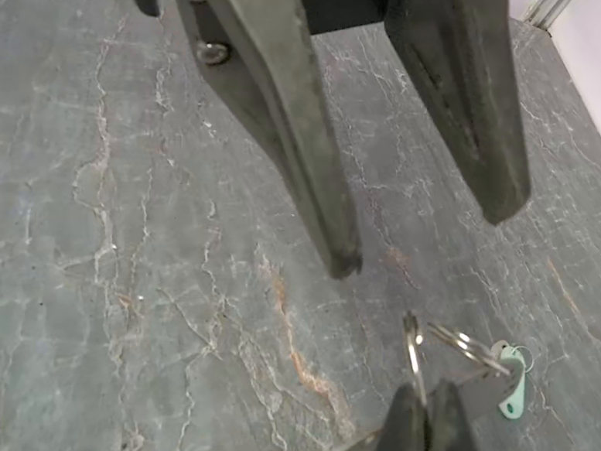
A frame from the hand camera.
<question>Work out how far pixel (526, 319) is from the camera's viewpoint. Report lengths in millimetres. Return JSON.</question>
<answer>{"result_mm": 430}</answer>
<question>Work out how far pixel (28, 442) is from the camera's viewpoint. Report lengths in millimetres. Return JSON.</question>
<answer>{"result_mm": 294}</answer>
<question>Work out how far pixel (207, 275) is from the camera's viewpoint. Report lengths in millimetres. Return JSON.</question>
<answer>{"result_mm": 361}</answer>
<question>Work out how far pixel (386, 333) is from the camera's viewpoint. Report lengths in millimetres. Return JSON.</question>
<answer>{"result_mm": 380}</answer>
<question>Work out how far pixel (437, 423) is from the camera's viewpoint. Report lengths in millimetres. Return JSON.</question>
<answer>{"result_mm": 89}</answer>
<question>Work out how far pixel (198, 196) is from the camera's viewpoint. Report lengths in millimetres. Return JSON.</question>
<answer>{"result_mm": 385}</answer>
